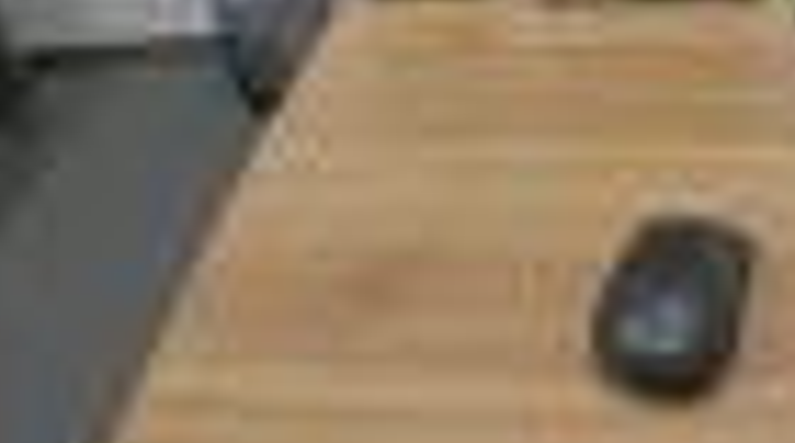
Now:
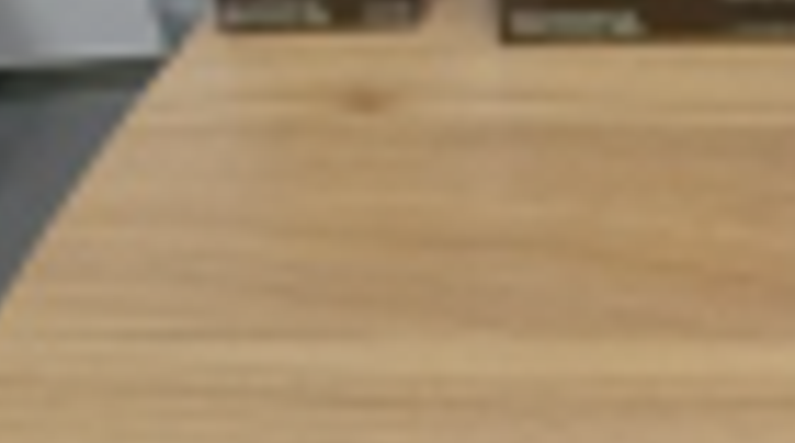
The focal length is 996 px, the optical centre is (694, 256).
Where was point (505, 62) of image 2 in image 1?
[548, 12]
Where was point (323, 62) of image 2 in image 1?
[439, 13]
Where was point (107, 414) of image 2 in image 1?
[349, 181]
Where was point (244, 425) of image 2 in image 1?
[428, 182]
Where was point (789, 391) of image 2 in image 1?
[701, 164]
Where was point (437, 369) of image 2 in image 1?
[526, 156]
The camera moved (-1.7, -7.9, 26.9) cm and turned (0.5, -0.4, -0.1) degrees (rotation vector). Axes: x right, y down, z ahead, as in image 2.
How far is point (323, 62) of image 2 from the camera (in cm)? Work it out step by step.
In image 1: (439, 13)
Lens distortion: too large to triangulate
Depth by eye ≈ 37.7 cm
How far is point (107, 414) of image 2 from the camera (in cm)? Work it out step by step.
In image 1: (349, 181)
Lens distortion: too large to triangulate
Depth by eye ≈ 23.8 cm
